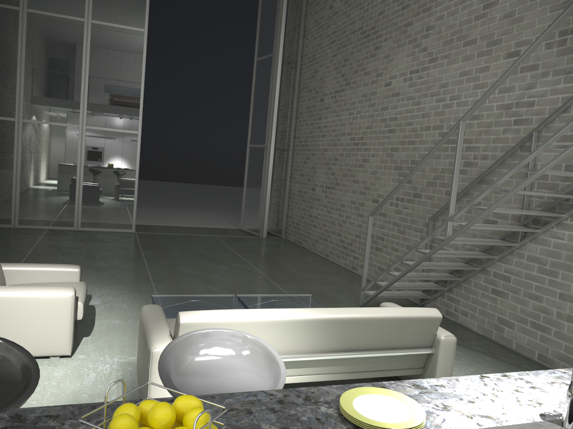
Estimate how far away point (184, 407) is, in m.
0.946
